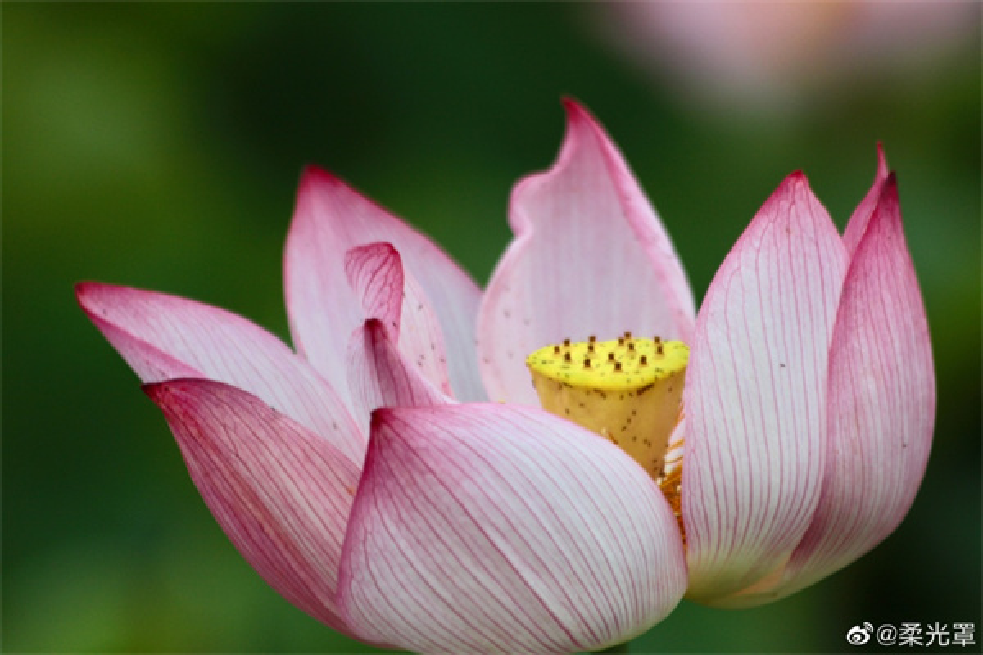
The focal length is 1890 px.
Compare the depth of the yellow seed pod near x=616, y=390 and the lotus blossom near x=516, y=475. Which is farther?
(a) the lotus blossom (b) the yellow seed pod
b
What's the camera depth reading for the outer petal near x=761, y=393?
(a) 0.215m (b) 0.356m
b
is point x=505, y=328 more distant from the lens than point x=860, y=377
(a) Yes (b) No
a
